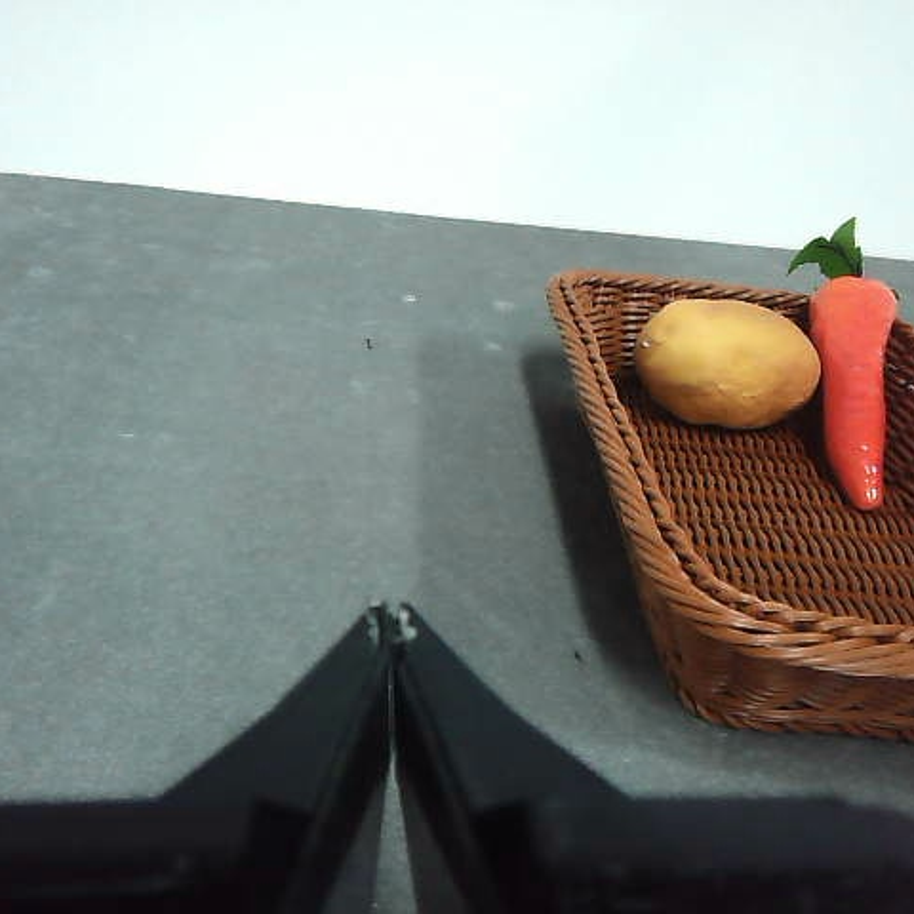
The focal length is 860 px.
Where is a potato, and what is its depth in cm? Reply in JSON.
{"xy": [726, 362], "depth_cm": 40.1}
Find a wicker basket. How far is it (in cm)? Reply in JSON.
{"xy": [751, 636], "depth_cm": 23.3}
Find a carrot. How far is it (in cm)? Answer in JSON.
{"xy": [854, 309], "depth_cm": 43.2}
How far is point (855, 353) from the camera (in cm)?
41.7
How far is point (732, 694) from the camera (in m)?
0.27
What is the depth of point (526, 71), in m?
0.68
